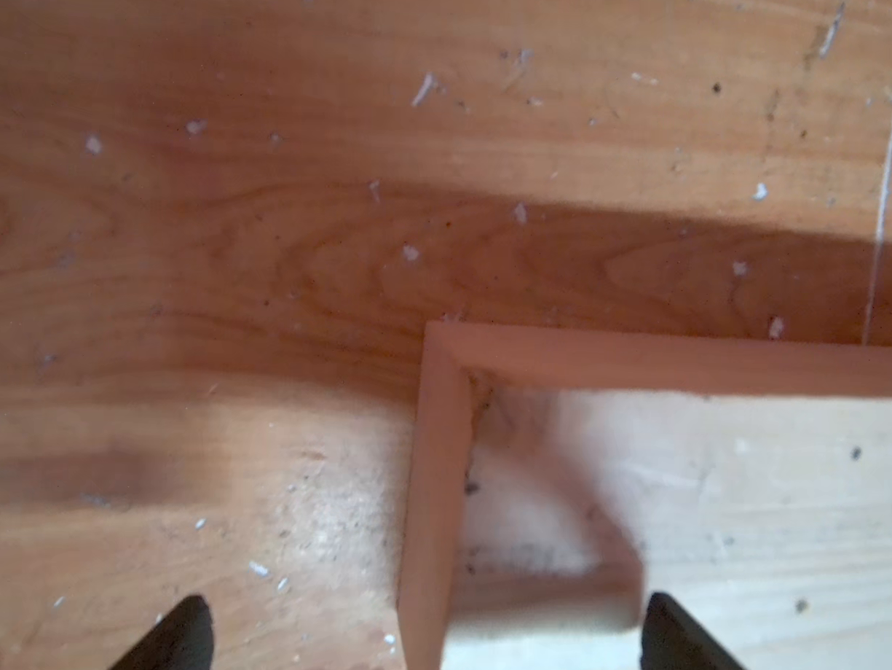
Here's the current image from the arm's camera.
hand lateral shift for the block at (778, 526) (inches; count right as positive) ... 2.8
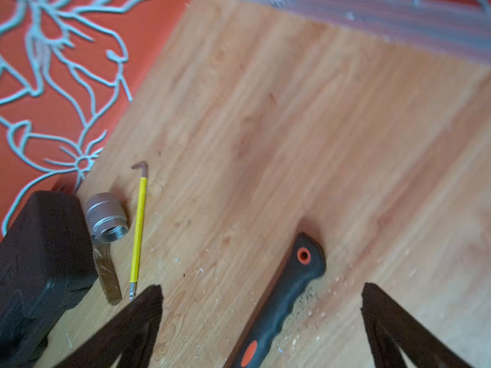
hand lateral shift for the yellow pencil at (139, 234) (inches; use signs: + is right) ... -7.2
